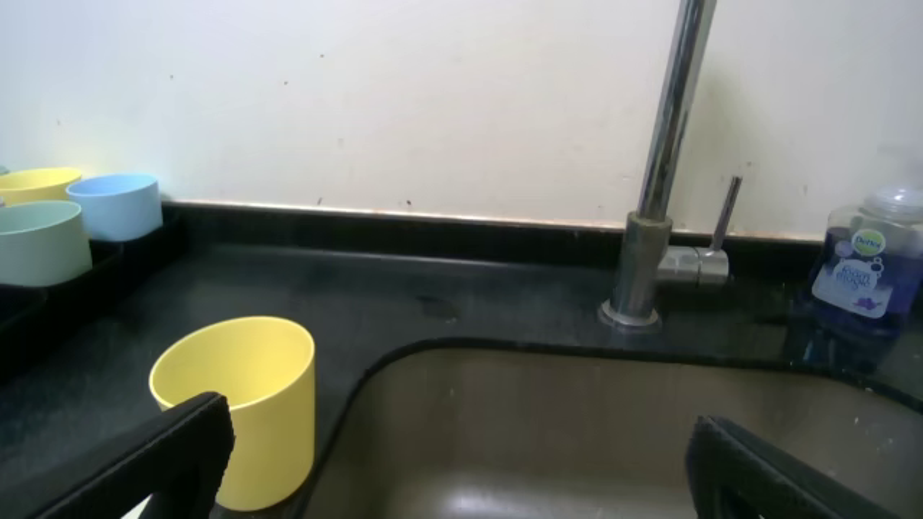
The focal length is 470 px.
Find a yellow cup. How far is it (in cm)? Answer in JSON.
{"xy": [237, 389], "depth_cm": 27.8}
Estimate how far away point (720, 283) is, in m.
0.410
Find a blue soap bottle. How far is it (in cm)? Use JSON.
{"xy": [866, 267], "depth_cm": 42.9}
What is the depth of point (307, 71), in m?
0.471
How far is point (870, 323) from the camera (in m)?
0.442
